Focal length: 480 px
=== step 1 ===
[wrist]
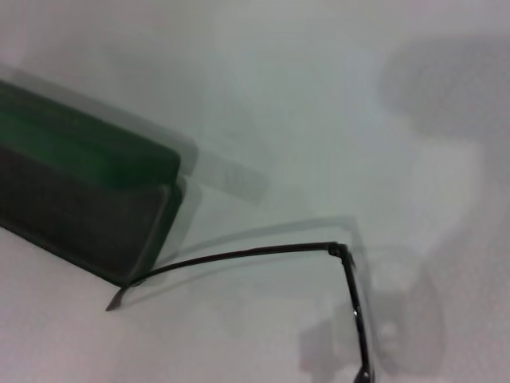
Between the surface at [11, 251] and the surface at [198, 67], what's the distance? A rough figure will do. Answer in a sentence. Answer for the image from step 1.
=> distance from the surface at [11, 251] to the surface at [198, 67] is roughly 7 inches
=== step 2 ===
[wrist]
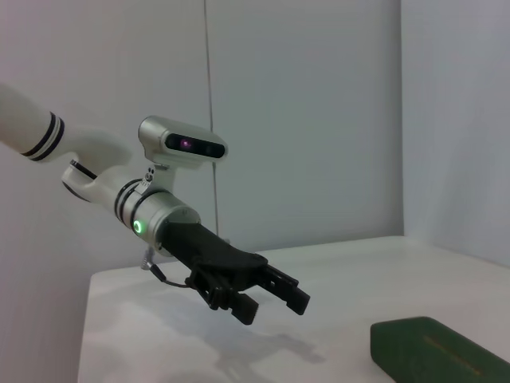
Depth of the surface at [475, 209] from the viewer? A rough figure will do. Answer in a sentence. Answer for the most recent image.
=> The surface at [475, 209] lies at roughly 31 inches from the camera.
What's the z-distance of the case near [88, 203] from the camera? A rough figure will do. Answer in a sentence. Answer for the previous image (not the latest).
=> The camera is separated from the case near [88, 203] by 12 inches.
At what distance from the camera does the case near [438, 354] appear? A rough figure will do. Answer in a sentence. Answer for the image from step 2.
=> The distance between the lens and the case near [438, 354] is 15 inches.
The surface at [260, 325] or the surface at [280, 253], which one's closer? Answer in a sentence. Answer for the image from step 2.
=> Comparing the surface at [280, 253] with the surface at [260, 325], the nearer to the camera is the surface at [260, 325].
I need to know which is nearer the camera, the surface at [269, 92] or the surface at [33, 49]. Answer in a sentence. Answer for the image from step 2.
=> Of the surface at [33, 49] and the surface at [269, 92], the one nearer the lens is the surface at [33, 49].
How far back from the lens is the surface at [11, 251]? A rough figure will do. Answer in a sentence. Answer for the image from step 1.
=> The distance between the lens and the surface at [11, 251] is 13 inches.
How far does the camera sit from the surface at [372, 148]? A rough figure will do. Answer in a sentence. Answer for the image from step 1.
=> The range from the camera to the surface at [372, 148] is 11 inches.
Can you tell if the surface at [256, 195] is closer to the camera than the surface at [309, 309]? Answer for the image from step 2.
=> no
